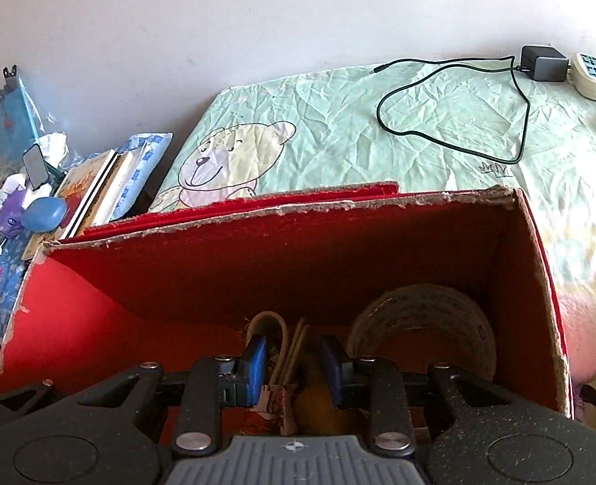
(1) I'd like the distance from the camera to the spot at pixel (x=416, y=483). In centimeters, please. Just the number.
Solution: 4.2
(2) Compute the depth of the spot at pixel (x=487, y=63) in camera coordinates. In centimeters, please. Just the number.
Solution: 38.0
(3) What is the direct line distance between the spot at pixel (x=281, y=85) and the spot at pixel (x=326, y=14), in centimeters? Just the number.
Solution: 13.2
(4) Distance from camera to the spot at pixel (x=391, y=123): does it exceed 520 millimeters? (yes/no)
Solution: No.
